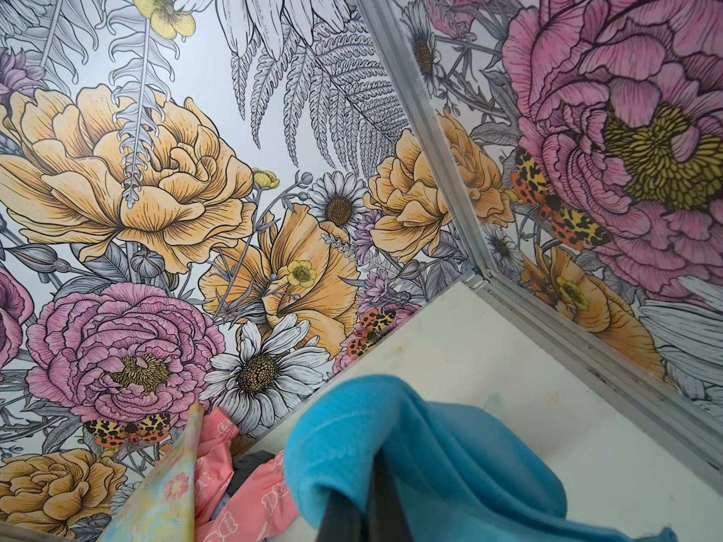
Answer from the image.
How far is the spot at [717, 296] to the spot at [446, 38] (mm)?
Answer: About 396 millimetres, straight-line.
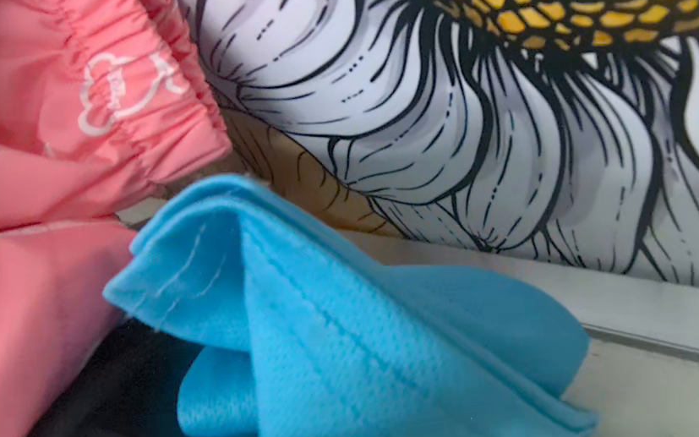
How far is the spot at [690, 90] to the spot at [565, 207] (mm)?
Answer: About 73 millimetres, straight-line.
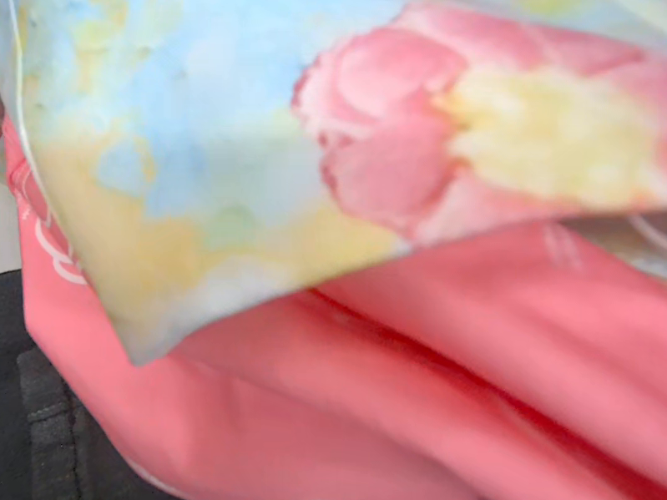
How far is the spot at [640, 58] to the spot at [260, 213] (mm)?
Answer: About 47 millimetres, straight-line.
